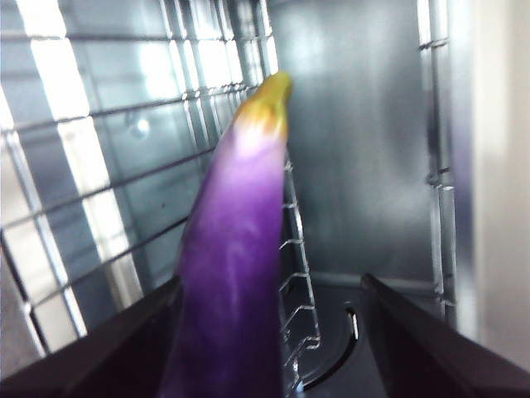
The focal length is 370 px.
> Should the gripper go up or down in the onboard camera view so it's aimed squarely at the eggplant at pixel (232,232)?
Up from the camera's view.
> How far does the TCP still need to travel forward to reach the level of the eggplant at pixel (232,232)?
Roughly 0.9 cm.
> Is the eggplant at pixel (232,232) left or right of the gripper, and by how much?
Roughly 1.4 cm left.
